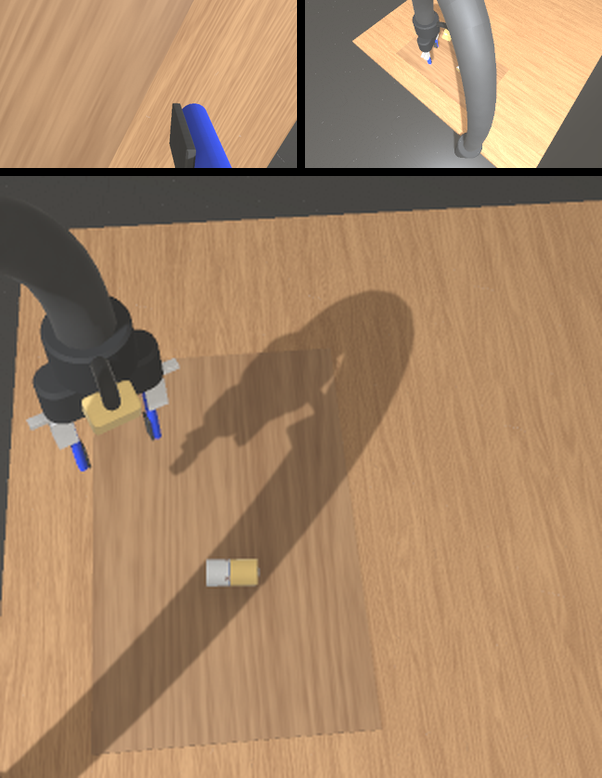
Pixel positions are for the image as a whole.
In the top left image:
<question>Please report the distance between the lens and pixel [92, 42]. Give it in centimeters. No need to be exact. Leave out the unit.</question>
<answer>29</answer>
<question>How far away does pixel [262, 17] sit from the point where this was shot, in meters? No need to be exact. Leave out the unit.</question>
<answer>0.29</answer>
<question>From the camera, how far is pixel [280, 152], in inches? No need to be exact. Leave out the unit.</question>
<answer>39</answer>
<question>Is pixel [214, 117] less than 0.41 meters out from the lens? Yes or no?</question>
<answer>yes</answer>
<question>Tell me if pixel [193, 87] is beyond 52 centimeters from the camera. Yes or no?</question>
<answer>no</answer>
